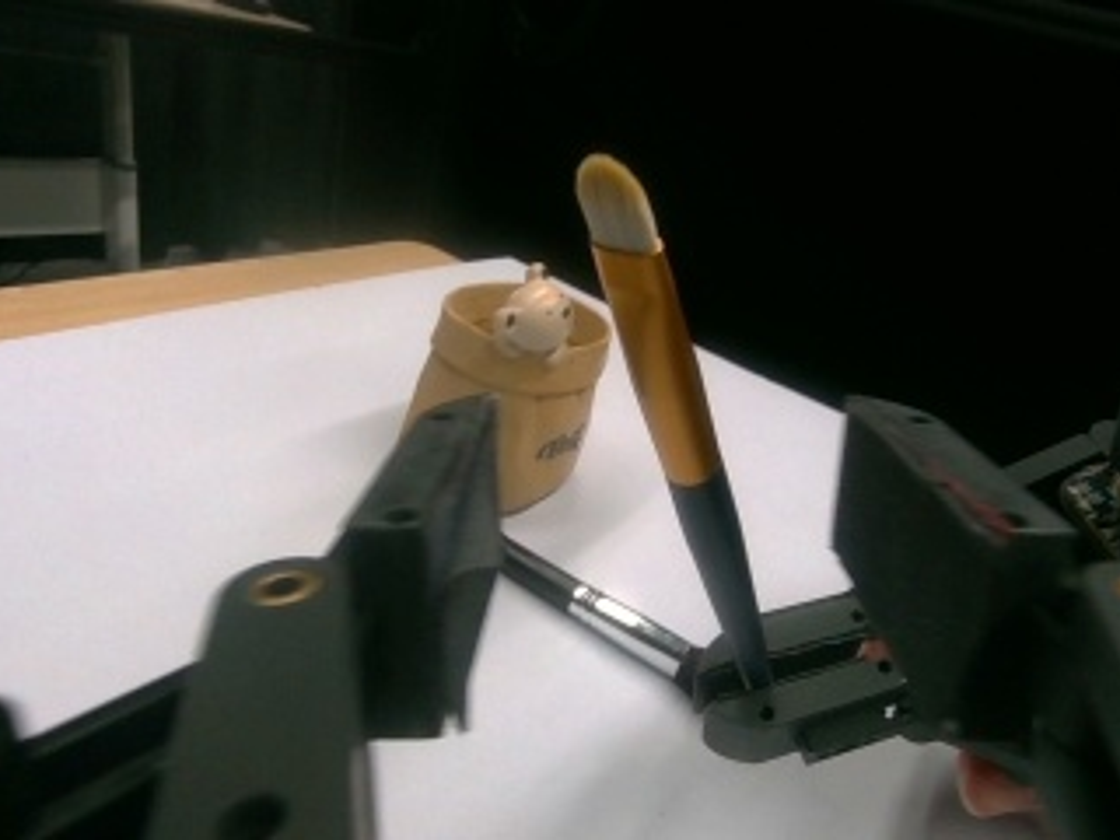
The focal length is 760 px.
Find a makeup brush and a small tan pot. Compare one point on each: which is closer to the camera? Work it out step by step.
Makeup brush: pixel (628, 246), depth ≈ 7.2 cm
Small tan pot: pixel (544, 386), depth ≈ 29.6 cm
Depths: 7.2 < 29.6
Answer: makeup brush
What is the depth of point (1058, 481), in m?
0.18
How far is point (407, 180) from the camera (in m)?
1.29
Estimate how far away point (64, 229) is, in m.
1.50
